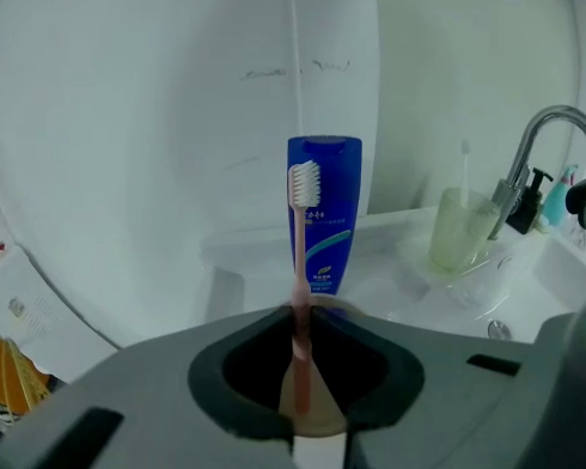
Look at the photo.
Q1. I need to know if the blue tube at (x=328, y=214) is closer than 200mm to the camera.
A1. yes

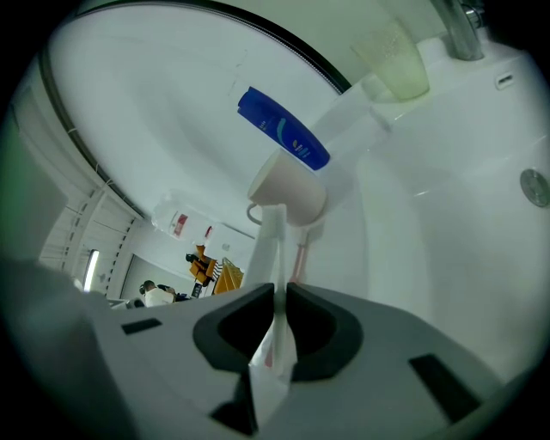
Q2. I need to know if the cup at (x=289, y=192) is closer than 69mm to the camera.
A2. no

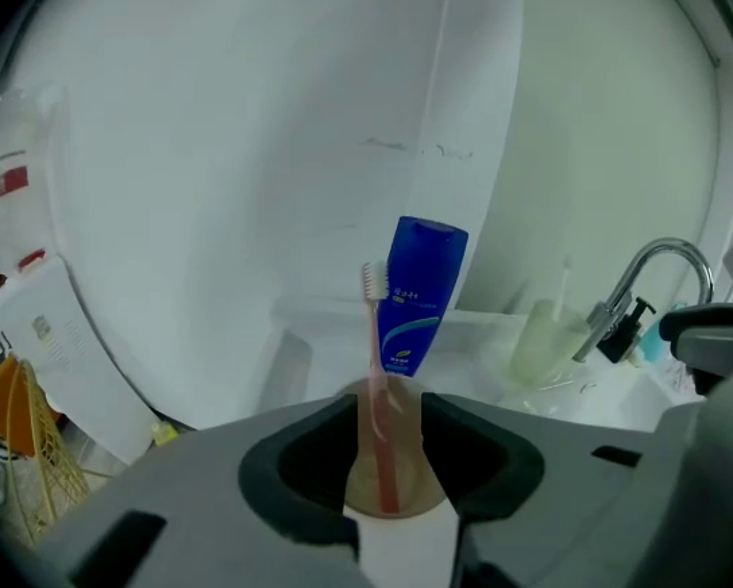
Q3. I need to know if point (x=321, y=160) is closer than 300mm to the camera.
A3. yes

